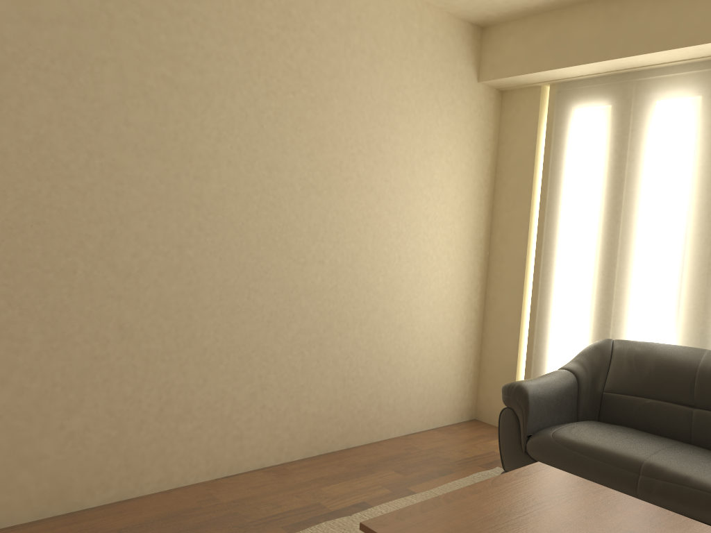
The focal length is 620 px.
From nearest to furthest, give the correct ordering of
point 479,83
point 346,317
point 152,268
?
point 152,268
point 346,317
point 479,83

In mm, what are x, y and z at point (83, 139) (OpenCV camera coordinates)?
(-1246, -584, 2822)

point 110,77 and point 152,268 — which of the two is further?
point 152,268

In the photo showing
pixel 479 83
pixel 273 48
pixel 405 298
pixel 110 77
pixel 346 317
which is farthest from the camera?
pixel 479 83

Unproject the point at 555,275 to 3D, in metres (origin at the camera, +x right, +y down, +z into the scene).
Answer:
(1.42, 0.06, 4.40)

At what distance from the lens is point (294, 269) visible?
3654 mm

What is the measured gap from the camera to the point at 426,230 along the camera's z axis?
4.37 m

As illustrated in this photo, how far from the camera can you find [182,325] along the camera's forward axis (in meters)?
3.22

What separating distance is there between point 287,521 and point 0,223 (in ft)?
6.20

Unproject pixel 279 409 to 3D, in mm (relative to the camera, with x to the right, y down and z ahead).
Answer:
(-454, 856, 3675)

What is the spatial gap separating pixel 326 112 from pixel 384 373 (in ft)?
5.83

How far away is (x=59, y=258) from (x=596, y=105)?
136 inches

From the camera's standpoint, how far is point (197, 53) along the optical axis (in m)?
3.14

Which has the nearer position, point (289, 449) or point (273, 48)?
point (273, 48)

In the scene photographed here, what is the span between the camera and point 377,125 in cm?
398

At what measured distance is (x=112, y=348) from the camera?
2.99m

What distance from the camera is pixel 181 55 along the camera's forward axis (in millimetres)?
3088

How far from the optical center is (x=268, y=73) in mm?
3421

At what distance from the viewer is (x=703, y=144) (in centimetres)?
367

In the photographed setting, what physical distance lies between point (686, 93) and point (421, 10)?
175cm

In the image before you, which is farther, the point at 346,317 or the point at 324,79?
the point at 346,317

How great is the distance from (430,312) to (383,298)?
0.49m

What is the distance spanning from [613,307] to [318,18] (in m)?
2.62
